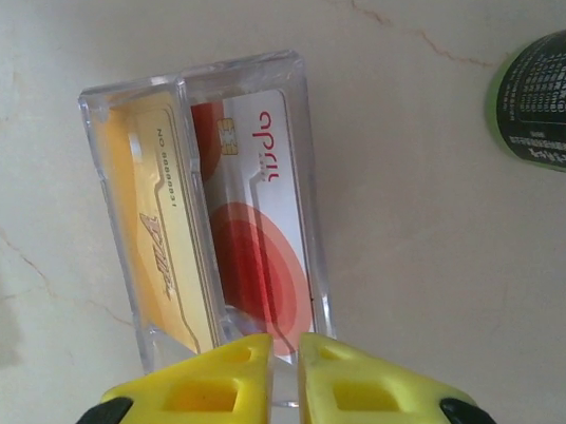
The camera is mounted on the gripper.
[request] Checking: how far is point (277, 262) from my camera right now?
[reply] 12.4 cm
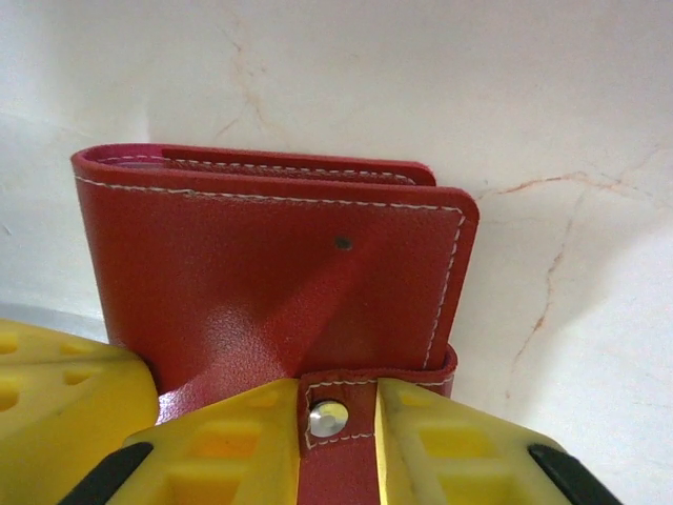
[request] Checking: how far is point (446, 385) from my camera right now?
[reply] 9.1 cm
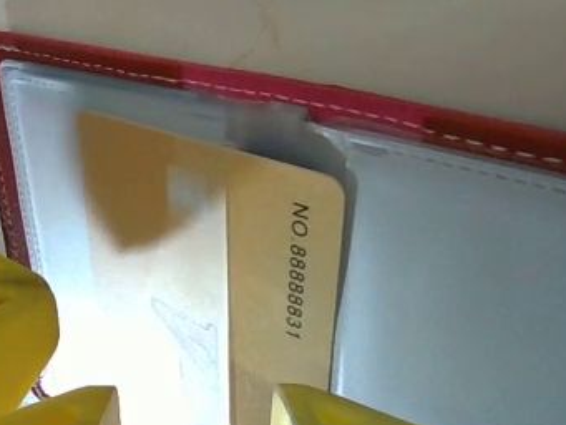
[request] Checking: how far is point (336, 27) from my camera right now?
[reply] 9.4 cm
